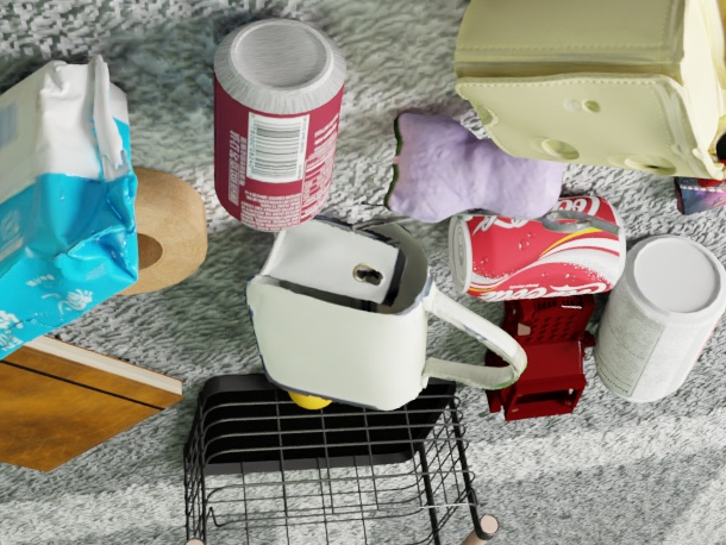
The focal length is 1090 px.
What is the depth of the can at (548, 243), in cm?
70.9
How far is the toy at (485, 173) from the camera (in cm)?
61.6
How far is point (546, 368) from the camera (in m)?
0.81
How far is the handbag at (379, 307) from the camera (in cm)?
70.8
